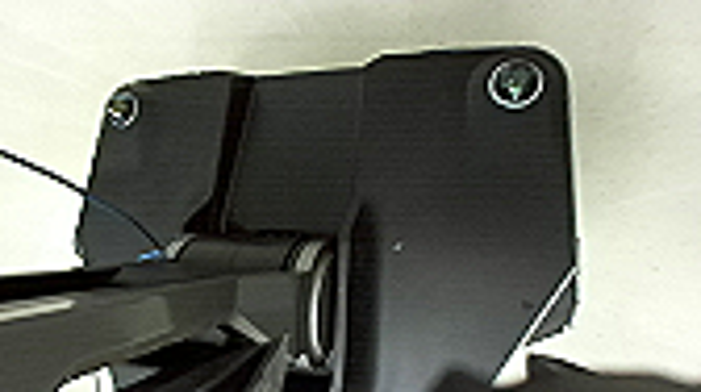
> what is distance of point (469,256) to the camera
0.392 metres.
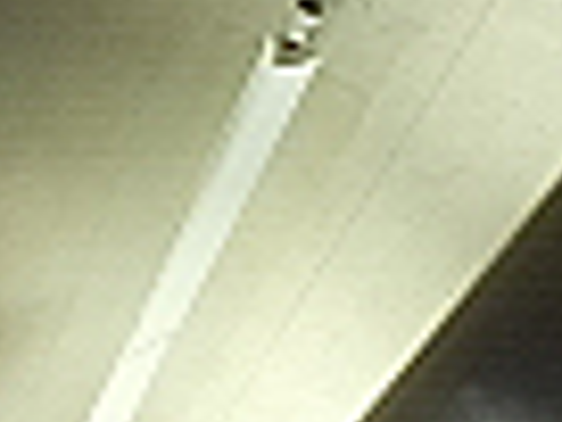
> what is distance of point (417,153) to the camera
0.890 metres.
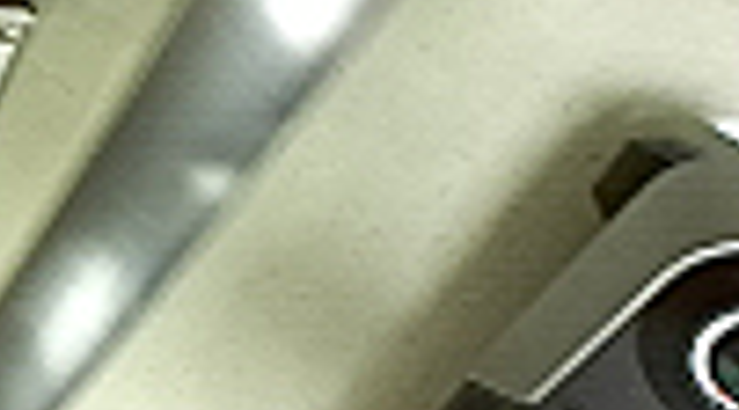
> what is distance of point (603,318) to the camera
0.366 metres.
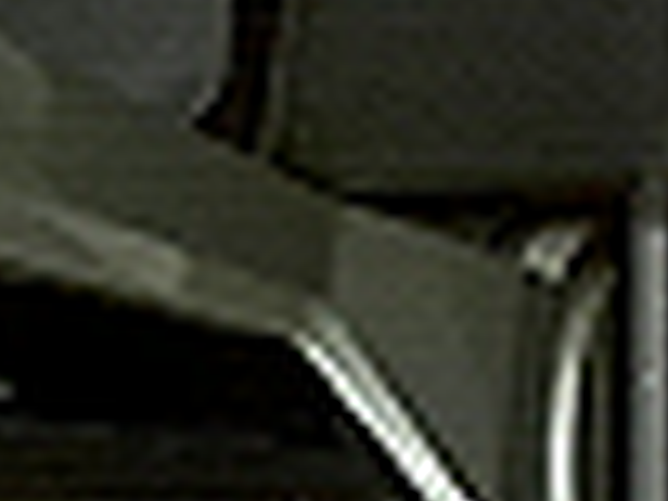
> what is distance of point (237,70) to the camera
0.492 metres.
